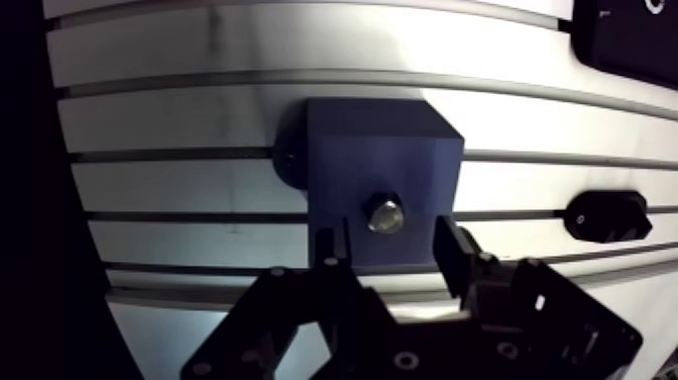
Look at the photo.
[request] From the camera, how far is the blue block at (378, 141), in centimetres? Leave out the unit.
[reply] 17.1
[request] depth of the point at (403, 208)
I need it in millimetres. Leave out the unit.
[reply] 181
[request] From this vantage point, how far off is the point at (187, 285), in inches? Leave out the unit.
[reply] 11.9
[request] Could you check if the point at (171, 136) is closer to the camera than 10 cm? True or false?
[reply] false
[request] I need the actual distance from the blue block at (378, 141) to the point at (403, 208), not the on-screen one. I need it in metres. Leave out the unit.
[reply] 0.034
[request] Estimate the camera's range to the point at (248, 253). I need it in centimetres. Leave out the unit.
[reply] 28.7
